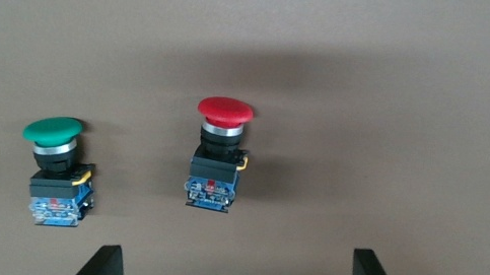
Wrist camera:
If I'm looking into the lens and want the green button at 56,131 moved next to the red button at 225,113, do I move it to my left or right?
Left
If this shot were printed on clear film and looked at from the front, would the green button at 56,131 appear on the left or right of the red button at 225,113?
Left
